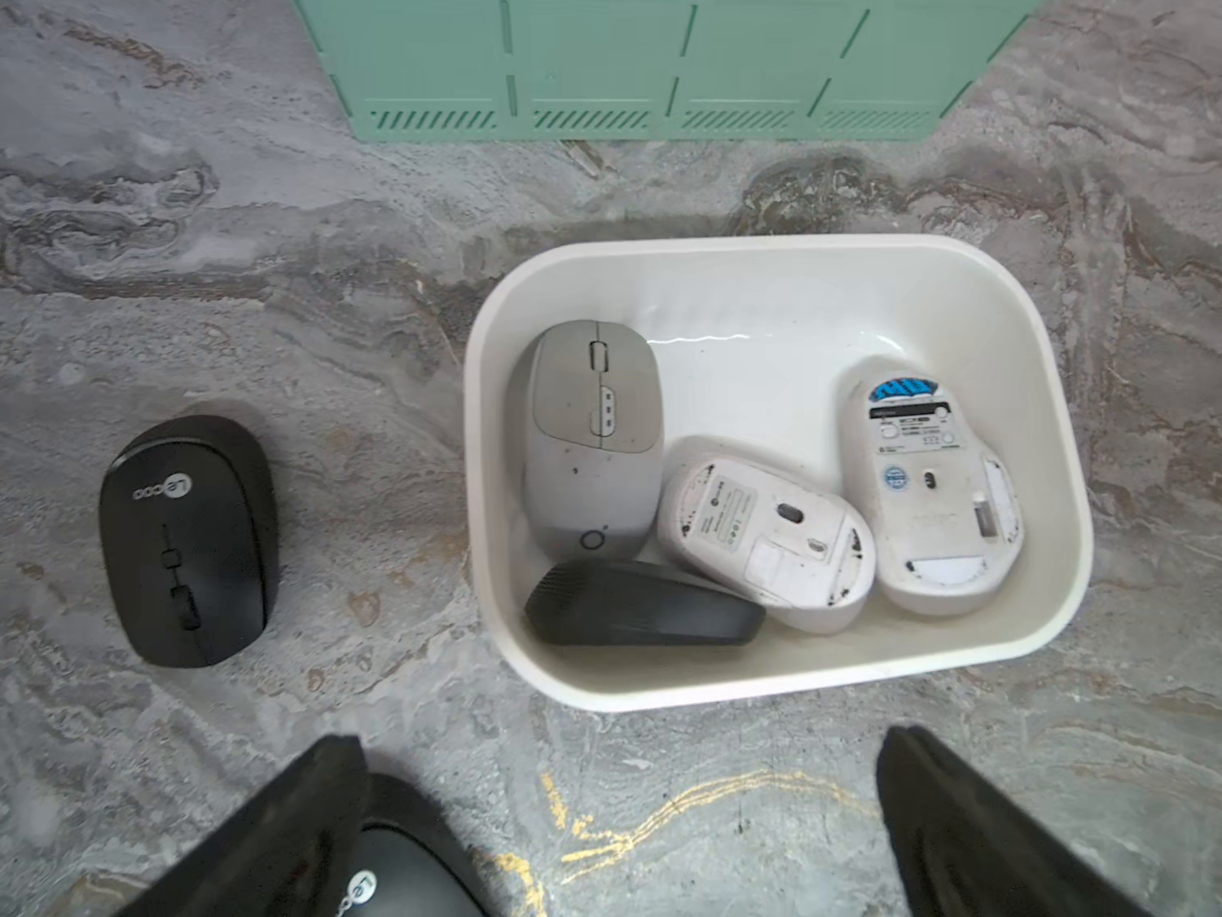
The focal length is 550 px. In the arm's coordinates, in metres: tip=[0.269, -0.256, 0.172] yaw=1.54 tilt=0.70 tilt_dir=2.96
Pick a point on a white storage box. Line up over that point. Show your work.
White storage box: at (768, 320)
Going straight down, the gripper lands at: (584, 654)
Gap right in the image ≈ 0.094 m
Gap up in the image ≈ 0.143 m
Image right, in the arm's axes = (cos(yaw), sin(yaw)) = (cos(1.54), sin(1.54)) = (0.031, 1.000)
Image up, in the arm's axes = (-sin(yaw), cos(yaw)) = (-1.000, 0.031)
Move = gap right × image right + gap up × image up = 0.094 × (0.031, 1.000) + 0.143 × (-1.000, 0.031) = (-0.140, 0.098) m
Target = tip + move = (0.269, -0.256) + (-0.140, 0.098) = (0.129, -0.158) m
Length of the move = √((-0.140)² + 0.098²) = 0.171 m
Already lined up (within 0.02 m)? 0.171 ≥ 0.02, so no
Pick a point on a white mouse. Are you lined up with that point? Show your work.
White mouse: at (595, 392)
Going straight down, the gripper lands at: (584, 654)
Gap right in the image ≈ 0.004 m
Gap up in the image ≈ 0.097 m
Image right, in the arm's axes = (cos(yaw), sin(yaw)) = (cos(1.54), sin(1.54)) = (0.031, 1.000)
Image up, in the arm's axes = (-sin(yaw), cos(yaw)) = (-1.000, 0.031)
Move = gap right × image right + gap up × image up = 0.004 × (0.031, 1.000) + 0.097 × (-1.000, 0.031) = (-0.097, 0.007) m
Target = tip + move = (0.269, -0.256) + (-0.097, 0.007) = (0.172, -0.249) m
Length of the move = √((-0.097)² + 0.007²) = 0.097 m
Lined up (within 0.02 m)? 0.097 ≥ 0.02, so no
